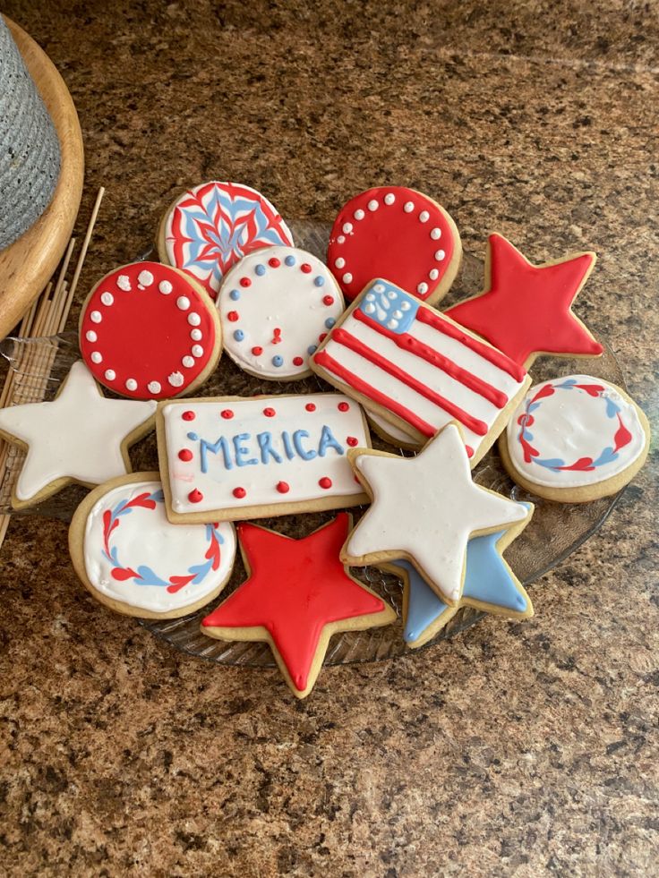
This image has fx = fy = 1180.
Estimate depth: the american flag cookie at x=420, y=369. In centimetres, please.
Estimated at 55.7cm.
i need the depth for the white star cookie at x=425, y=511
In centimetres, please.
It's about 52.9cm away.
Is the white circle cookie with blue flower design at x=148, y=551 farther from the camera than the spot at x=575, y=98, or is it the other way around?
The spot at x=575, y=98 is further away.
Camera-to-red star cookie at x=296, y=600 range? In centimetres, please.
It's roughly 53.6cm from the lens.
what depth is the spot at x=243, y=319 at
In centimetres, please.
Depth: 57.4cm.
